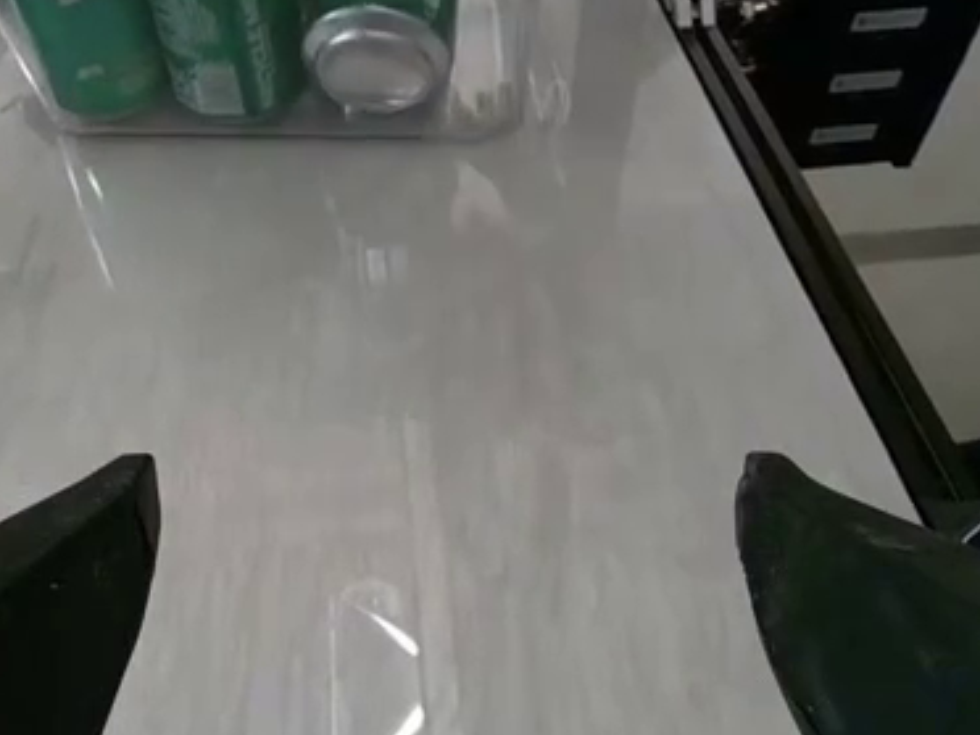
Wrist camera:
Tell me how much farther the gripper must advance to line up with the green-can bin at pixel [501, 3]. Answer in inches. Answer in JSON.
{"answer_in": 11.7}
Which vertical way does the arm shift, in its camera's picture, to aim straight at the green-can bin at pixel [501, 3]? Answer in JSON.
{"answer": "up"}
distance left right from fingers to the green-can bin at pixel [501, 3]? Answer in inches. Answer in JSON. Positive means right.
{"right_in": 1.7}
